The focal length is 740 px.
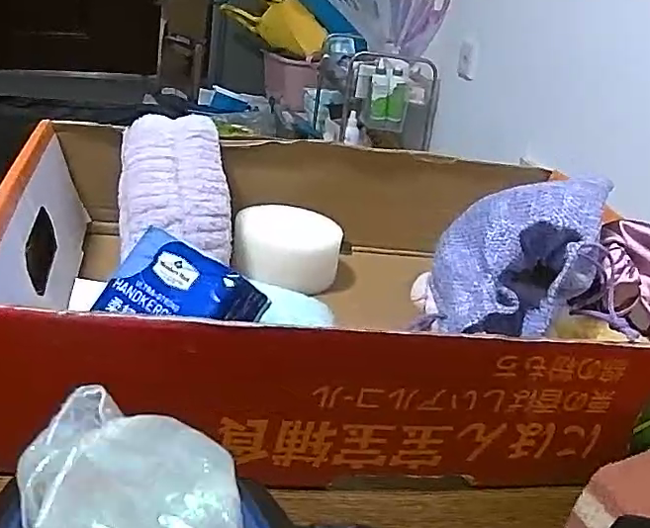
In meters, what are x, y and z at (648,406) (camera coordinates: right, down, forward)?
(0.133, 0.053, 0.275)

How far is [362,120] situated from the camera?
6.352 feet

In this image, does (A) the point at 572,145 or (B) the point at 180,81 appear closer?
(A) the point at 572,145

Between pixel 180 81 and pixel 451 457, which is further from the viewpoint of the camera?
pixel 180 81

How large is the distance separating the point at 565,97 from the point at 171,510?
4.542ft

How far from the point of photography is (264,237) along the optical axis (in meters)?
0.393

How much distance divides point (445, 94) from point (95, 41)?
315.9cm

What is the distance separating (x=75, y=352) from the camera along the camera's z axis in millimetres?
215

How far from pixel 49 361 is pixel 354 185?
271 millimetres

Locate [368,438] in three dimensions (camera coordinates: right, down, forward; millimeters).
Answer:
(16, 60, 253)

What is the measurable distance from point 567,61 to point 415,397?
1.271 meters

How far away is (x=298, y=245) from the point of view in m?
0.394

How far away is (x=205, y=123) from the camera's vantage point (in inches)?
15.54

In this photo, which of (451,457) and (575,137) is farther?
(575,137)

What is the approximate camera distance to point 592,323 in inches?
10.78

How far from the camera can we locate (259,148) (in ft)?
1.417

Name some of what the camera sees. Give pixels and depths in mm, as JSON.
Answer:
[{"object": "lilac towel roll", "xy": [173, 182], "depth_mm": 365}, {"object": "orange cardboard box", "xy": [339, 404], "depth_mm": 243}, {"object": "white round puff", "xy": [286, 246], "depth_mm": 392}]

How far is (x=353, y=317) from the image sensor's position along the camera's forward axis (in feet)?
1.278
